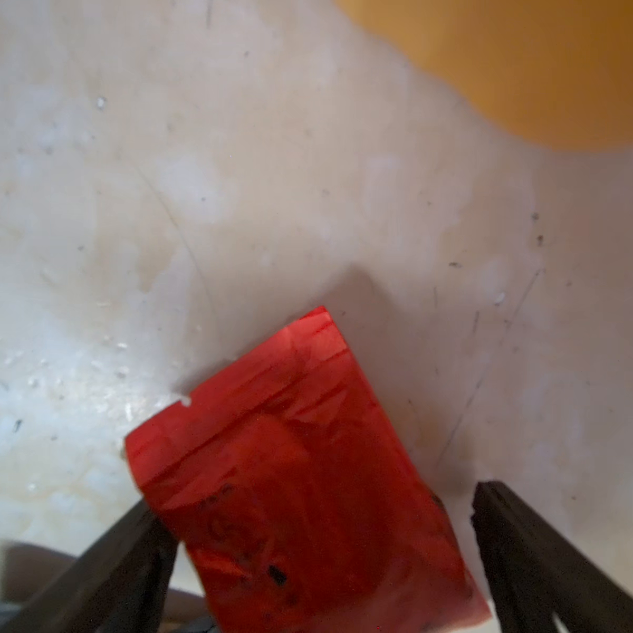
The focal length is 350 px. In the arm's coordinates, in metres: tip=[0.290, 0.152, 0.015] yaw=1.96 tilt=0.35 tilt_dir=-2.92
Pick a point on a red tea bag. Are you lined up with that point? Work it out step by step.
Red tea bag: pixel (295, 465)
Where the gripper would land: (324, 515)
Error right in the picture ≈ -0.007 m
Error up in the picture ≈ 0.022 m
Picture right, in the arm's axes = (cos(yaw), sin(yaw)) = (cos(1.96), sin(1.96)) = (-0.379, 0.925)
Picture up, in the arm's axes = (-sin(yaw), cos(yaw)) = (-0.925, -0.379)
Move = error right × picture right + error up × picture up = -0.007 × (-0.379, 0.925) + 0.022 × (-0.925, -0.379) = (-0.018, -0.015) m
Goal = tip + move = (0.290, 0.152) + (-0.018, -0.015) = (0.272, 0.137) m
Distance to move = √((-0.018)² + (-0.015)²) = 0.023 m
Lined up (within 0.02 m)? 0.023 ≥ 0.02, so no
